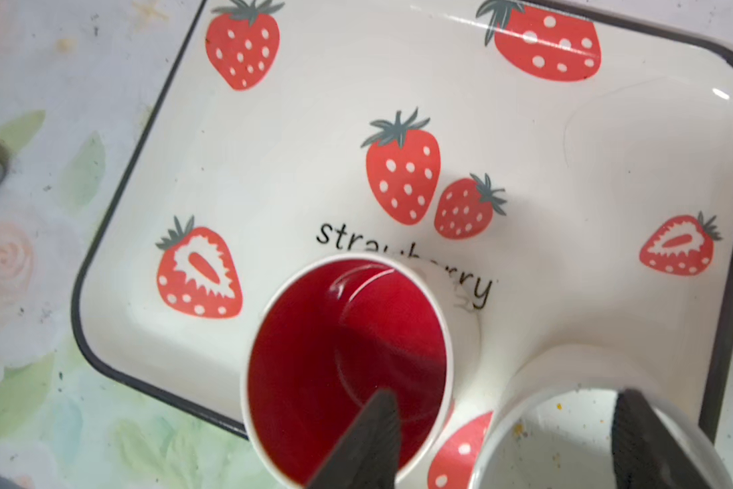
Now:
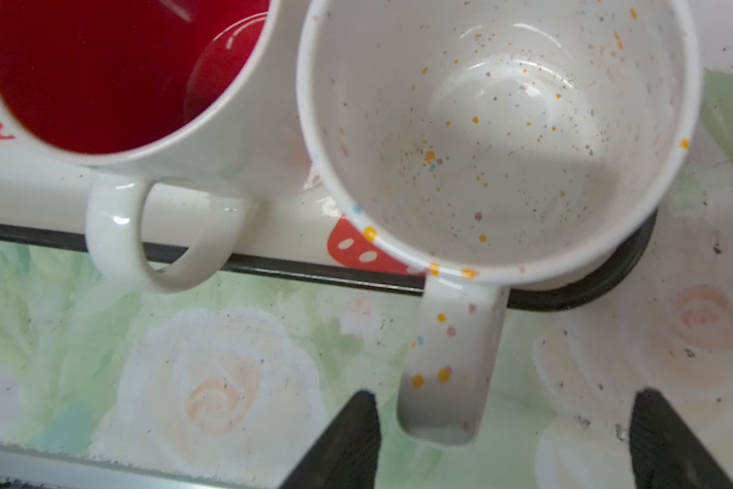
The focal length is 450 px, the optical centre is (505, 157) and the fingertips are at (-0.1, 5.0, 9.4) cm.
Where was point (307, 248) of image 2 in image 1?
[411, 477]
